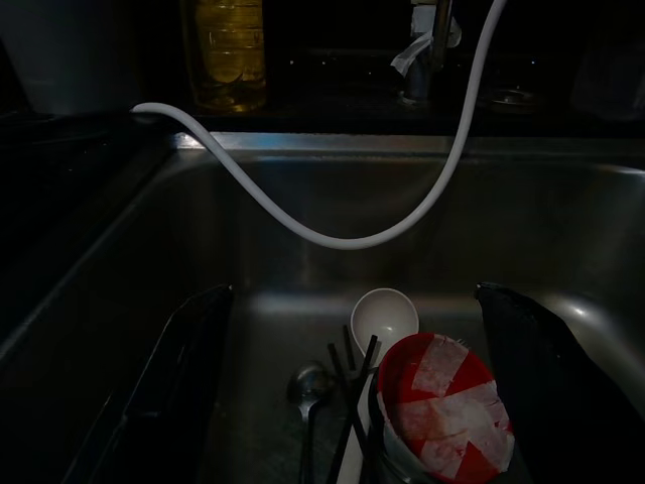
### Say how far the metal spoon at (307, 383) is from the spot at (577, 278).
~32.2 cm

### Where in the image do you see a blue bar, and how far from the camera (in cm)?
I can't tell, because I don't see any blue bar.

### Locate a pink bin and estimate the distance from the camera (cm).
I can't see the pink bin here.

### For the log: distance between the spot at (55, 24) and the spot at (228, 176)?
~18.9 cm

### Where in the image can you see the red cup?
(443, 404)

